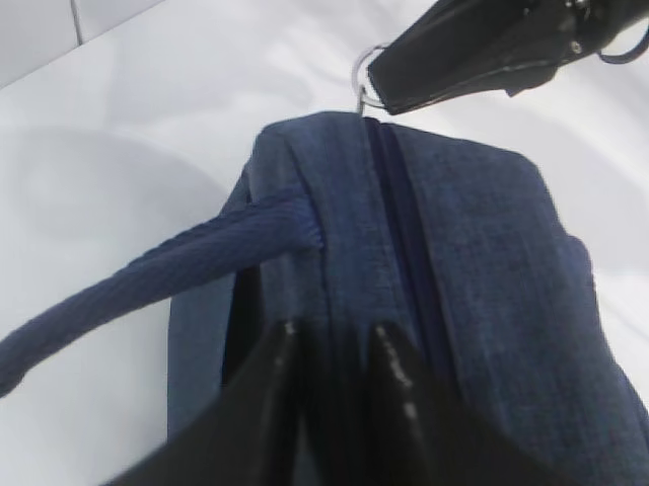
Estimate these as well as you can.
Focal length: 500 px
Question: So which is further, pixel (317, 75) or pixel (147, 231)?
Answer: Pixel (317, 75)

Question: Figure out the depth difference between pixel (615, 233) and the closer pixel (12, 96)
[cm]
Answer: Approximately 10.9 cm

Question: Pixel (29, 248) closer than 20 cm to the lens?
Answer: No

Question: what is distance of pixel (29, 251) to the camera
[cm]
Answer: Approximately 29.8 cm

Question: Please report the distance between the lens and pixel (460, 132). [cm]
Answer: Approximately 44.4 cm

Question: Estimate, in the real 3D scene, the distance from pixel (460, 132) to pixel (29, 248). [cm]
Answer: Approximately 34.3 cm

